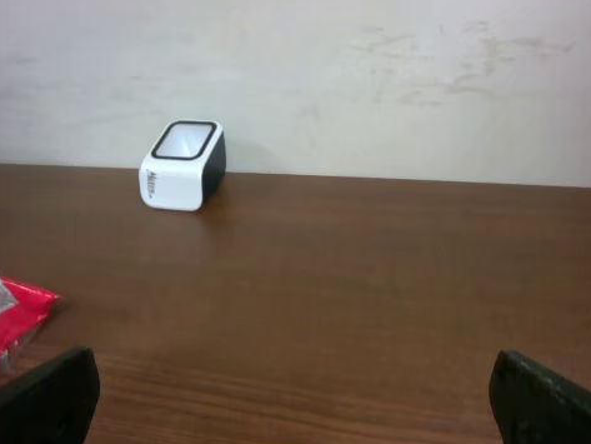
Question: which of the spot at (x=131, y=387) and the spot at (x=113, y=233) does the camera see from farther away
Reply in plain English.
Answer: Measured from the camera, the farther of the spot at (x=131, y=387) and the spot at (x=113, y=233) is the spot at (x=113, y=233).

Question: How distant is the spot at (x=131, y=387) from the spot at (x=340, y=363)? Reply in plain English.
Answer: Taking depth into account, the spot at (x=340, y=363) and the spot at (x=131, y=387) are 15.5 centimetres apart.

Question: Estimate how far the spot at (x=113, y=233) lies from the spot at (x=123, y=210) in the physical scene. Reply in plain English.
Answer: Straight-line distance, the spot at (x=123, y=210) to the spot at (x=113, y=233): 6.2 centimetres.

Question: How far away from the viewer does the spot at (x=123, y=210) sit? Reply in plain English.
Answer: In camera coordinates, the spot at (x=123, y=210) has a depth of 54.7 centimetres.

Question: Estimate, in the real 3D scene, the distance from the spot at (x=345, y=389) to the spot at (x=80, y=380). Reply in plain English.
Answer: The vector from the spot at (x=345, y=389) to the spot at (x=80, y=380) has a length of 23.2 centimetres.

